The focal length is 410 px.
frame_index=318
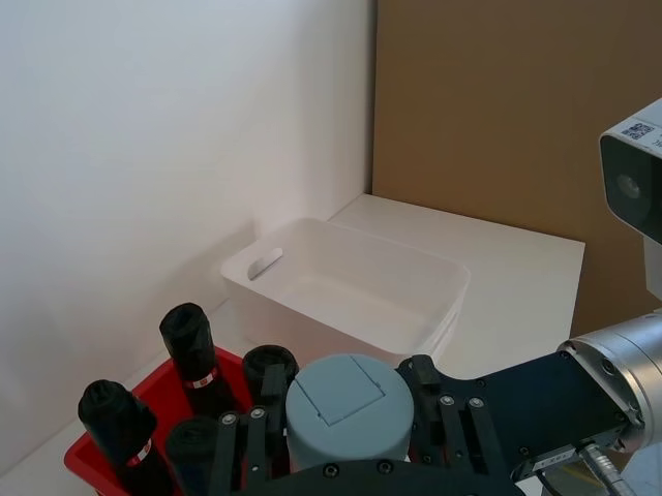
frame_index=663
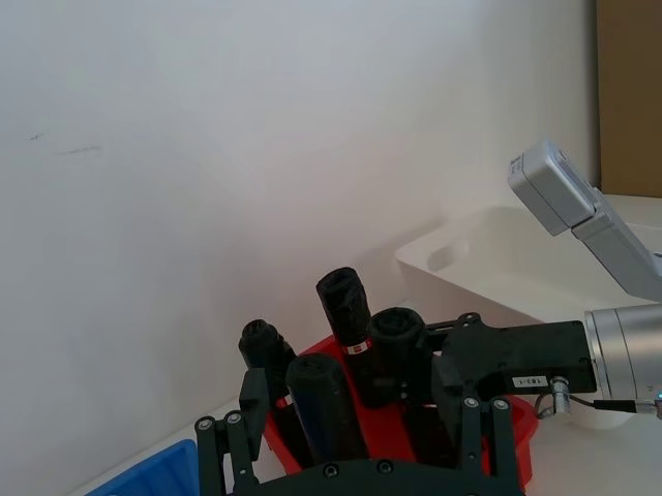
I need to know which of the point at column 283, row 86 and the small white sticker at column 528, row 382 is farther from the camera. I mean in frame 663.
The point at column 283, row 86
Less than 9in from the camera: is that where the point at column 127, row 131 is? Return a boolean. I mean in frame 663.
False
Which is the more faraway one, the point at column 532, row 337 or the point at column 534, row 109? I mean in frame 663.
The point at column 534, row 109
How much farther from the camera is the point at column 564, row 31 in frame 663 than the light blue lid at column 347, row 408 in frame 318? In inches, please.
21.5in
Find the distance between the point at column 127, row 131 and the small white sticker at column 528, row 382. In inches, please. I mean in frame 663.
17.1in
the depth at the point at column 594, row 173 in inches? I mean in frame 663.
32.2in
